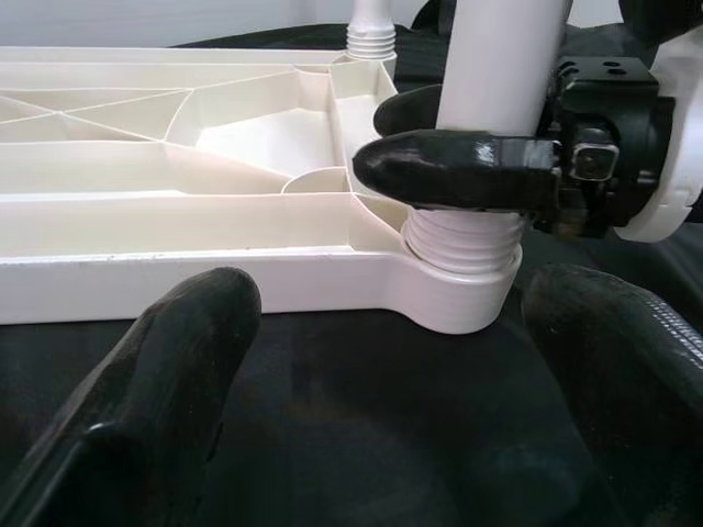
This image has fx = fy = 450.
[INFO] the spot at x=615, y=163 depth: 12.2 centimeters
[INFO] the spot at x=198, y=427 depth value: 6.7 centimeters
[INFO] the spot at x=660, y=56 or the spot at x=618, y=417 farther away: the spot at x=660, y=56
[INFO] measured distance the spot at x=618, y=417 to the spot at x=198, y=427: 6.6 centimeters
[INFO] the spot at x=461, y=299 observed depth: 15.3 centimeters
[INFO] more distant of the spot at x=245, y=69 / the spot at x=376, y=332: the spot at x=245, y=69
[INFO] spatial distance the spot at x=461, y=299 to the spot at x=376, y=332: 3.7 centimeters
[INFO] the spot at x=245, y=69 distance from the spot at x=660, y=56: 29.3 centimeters
